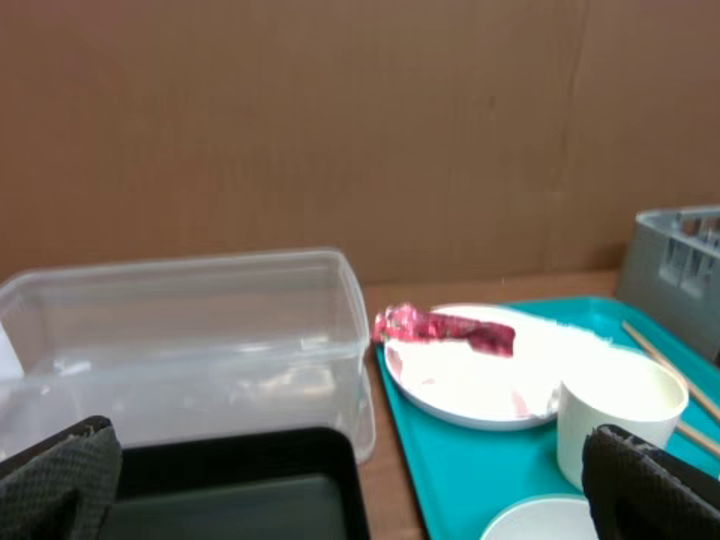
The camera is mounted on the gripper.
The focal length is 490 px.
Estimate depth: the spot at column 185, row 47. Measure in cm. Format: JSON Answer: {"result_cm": 51.5}
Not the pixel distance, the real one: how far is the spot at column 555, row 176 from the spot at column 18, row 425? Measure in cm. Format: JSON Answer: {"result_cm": 61.1}
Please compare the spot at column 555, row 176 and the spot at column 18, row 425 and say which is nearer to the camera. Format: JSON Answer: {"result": "spot at column 18, row 425"}
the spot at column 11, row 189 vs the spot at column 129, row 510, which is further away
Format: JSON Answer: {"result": "spot at column 11, row 189"}
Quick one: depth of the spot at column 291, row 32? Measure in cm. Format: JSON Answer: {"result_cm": 52.1}
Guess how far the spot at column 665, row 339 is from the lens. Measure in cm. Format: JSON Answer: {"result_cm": 49.7}
